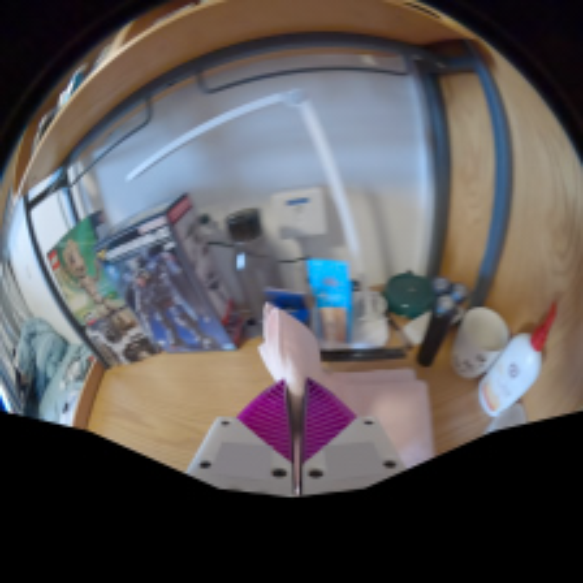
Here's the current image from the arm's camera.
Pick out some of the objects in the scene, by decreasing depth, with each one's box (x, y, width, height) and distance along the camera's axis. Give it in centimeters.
- dark green round container: [383, 271, 52, 49]; 42.6 cm
- white desk lamp: [128, 88, 260, 258]; 40.3 cm
- black marker: [320, 349, 86, 13]; 38.3 cm
- blue tube package: [307, 260, 44, 84]; 31.4 cm
- robot model kit box: [96, 195, 146, 156]; 30.0 cm
- black marker: [416, 294, 39, 73]; 25.6 cm

